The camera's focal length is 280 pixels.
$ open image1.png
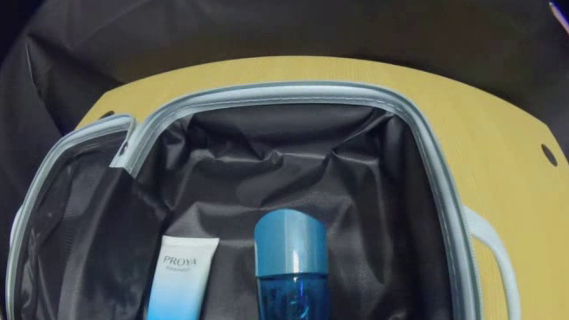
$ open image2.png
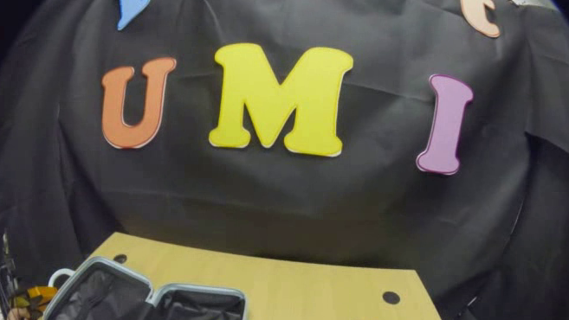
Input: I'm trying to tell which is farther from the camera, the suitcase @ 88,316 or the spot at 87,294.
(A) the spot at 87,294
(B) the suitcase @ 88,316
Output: (A)
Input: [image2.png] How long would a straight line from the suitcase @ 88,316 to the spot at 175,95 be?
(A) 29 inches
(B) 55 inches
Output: (A)
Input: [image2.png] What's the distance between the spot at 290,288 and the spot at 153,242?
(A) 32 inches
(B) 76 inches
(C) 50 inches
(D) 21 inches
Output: (D)
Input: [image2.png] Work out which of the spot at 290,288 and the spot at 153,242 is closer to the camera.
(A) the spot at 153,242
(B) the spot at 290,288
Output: (B)
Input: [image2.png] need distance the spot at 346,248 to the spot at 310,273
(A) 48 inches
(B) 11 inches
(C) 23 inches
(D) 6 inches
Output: (D)
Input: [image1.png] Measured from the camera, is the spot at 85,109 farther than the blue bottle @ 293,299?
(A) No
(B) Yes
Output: (B)
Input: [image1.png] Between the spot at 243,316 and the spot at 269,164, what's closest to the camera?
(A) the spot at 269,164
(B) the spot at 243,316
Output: (B)
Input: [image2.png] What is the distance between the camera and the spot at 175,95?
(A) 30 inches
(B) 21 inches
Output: (A)
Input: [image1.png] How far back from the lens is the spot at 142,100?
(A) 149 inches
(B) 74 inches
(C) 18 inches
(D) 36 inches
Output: (C)
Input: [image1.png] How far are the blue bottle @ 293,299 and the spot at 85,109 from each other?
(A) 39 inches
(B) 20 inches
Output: (A)
